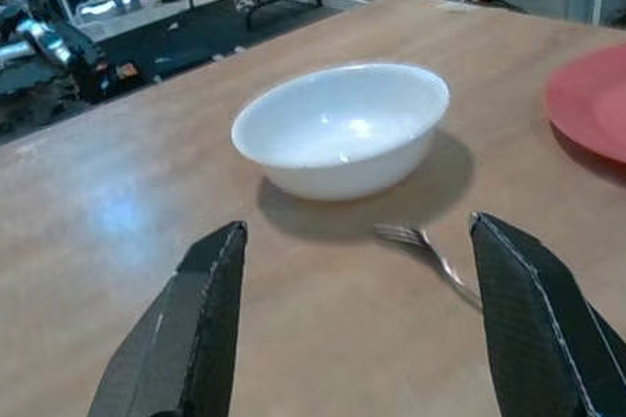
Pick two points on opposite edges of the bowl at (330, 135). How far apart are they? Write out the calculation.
Actual span ~ 12.6 cm
Edge pixels: (241, 155), (445, 110)
Span in the image = sqrt((445 - 241)**2 + (155 - 110)**2) = 209 px
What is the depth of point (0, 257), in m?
0.395
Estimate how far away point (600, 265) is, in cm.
27.0
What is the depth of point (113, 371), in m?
0.073
